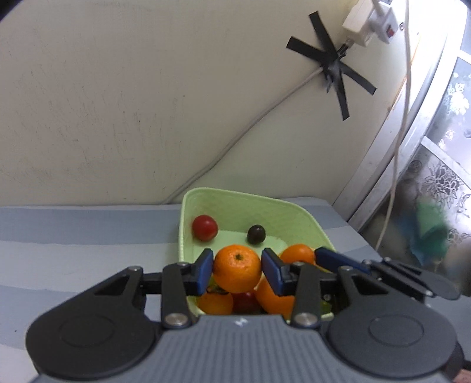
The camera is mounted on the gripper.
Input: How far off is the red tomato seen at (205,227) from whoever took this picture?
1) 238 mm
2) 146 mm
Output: 1
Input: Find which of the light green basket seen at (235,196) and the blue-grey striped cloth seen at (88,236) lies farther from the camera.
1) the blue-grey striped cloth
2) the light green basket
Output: 2
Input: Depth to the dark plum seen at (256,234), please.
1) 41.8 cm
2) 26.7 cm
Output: 2
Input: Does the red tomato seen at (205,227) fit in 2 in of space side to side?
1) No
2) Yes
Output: 2
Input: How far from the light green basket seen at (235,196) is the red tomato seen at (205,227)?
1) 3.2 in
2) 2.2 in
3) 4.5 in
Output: 2
